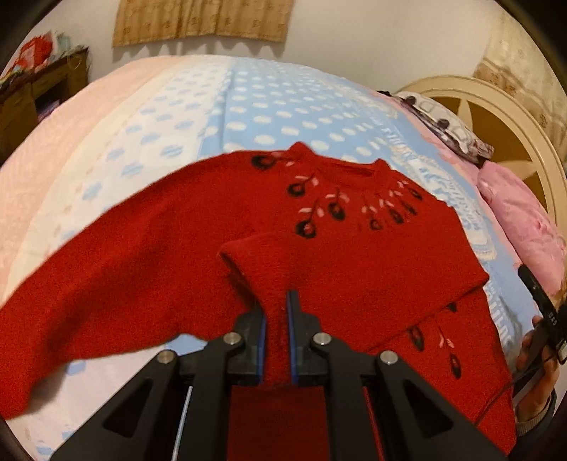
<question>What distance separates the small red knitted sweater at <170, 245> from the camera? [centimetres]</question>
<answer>Roughly 16.2 cm.</answer>
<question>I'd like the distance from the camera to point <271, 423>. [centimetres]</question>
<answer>That's 10.1 cm.</answer>
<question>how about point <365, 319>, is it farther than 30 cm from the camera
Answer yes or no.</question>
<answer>no</answer>
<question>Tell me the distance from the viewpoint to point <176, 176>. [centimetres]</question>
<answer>I'd say 19.9 cm.</answer>
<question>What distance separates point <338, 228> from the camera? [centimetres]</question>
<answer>Around 21.6 cm.</answer>
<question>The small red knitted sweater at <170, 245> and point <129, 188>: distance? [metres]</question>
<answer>Around 0.104 m, point to point.</answer>
